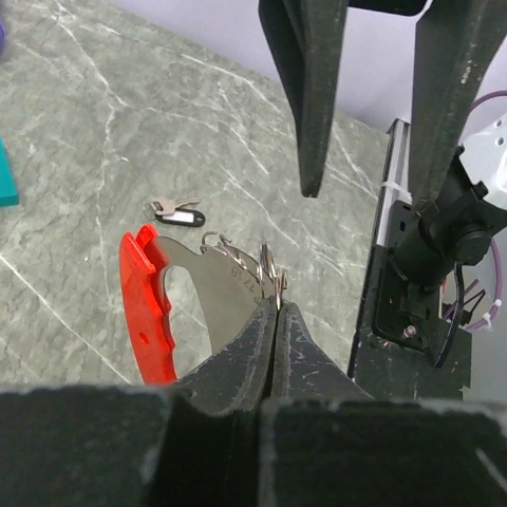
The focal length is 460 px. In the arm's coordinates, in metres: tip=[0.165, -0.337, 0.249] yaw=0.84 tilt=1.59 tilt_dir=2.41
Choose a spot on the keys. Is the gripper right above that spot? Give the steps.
Keys: pixel (176, 214)
Where the gripper would land: (181, 484)
Error right in the image: about -0.048 m
Error up in the image: about 0.239 m
Image right, in the arm's axes = (cos(yaw), sin(yaw)) = (cos(0.84), sin(0.84)) = (0.667, 0.745)
Image up, in the arm's axes = (-sin(yaw), cos(yaw)) = (-0.745, 0.667)
Move = error right * image right + error up * image up = -0.048 * (0.667, 0.745) + 0.239 * (-0.745, 0.667) = (-0.210, 0.124) m
Target = tip + move = (0.165, -0.337) + (-0.210, 0.124) = (-0.045, -0.213) m
Length of the move = sqrt((-0.210)^2 + 0.124^2) = 0.244 m
Lined up (within 0.02 m)? 0.244 >= 0.02, so no
